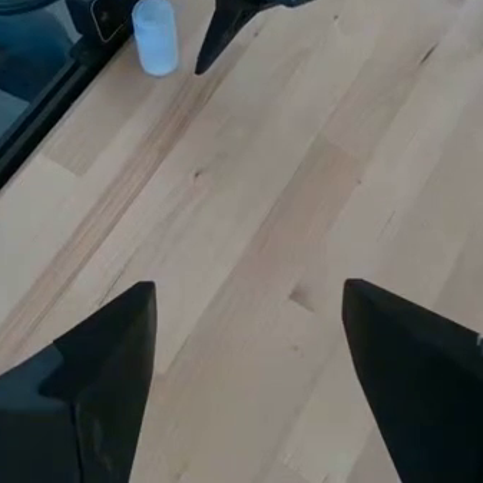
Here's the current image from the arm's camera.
The white bottle @ (154, 15) is positioned to the gripper's left.
The along-axis distance from the fingertips to the white bottle @ (154, 15) works out to 11.5 inches.
